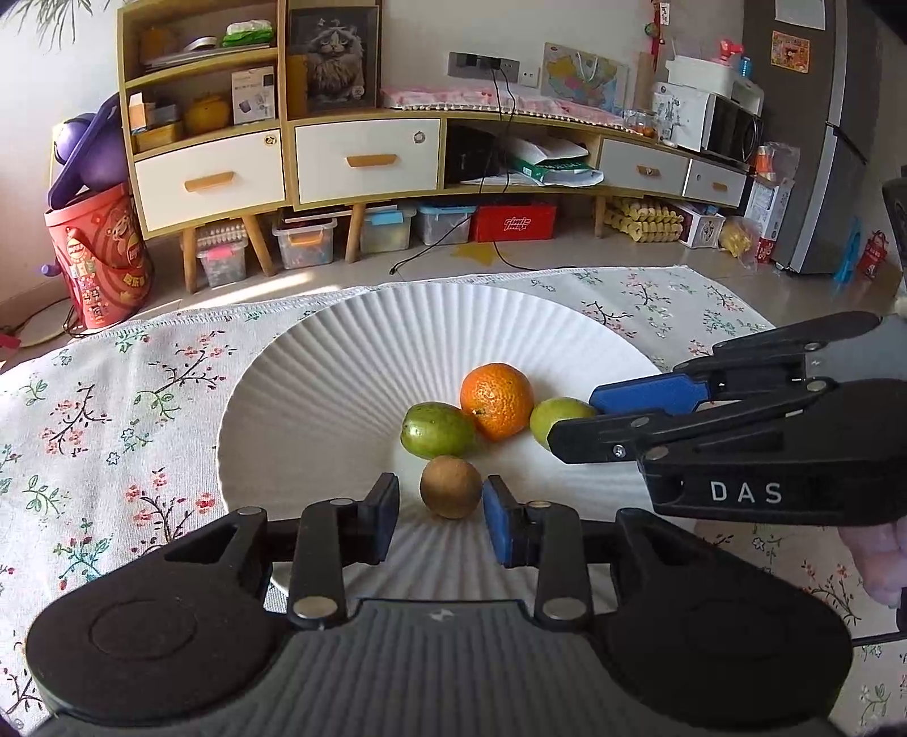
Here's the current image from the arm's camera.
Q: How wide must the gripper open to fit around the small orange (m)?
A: approximately 0.031 m
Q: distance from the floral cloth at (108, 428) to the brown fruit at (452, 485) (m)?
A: approximately 0.202 m
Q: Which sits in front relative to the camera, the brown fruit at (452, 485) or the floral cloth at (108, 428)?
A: the brown fruit
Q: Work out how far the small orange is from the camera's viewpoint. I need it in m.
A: approximately 0.189 m
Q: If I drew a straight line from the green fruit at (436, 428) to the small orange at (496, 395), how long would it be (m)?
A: approximately 0.032 m
